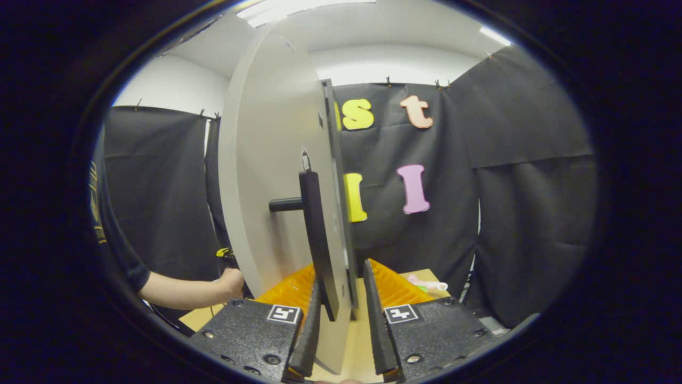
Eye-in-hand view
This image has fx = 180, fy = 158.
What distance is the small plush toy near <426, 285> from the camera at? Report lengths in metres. 0.504 metres
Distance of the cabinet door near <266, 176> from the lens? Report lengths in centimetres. 13.1 centimetres
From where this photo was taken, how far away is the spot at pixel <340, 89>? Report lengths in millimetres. 890 millimetres
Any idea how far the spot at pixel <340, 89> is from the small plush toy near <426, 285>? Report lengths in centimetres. 125.6 centimetres
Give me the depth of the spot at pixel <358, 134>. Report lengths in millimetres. 864 millimetres
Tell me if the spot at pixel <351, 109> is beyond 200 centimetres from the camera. No
